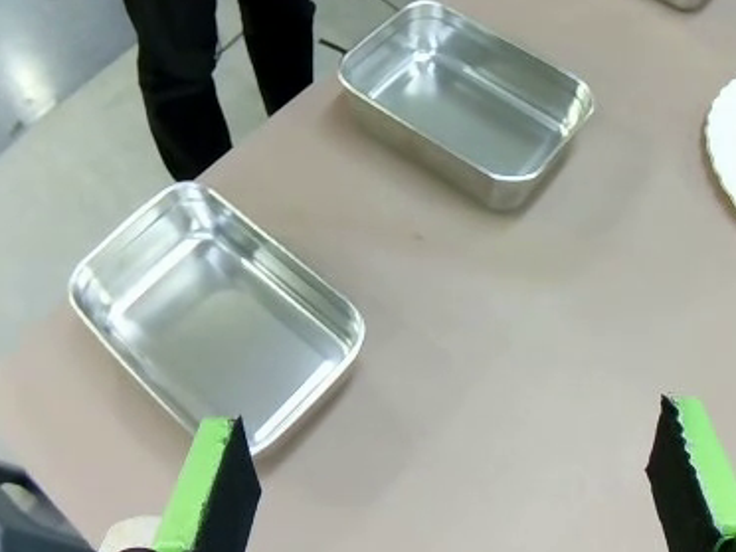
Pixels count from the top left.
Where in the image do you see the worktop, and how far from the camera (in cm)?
(558, 347), 49.0 cm

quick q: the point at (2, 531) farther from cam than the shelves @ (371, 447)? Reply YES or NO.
not in frame

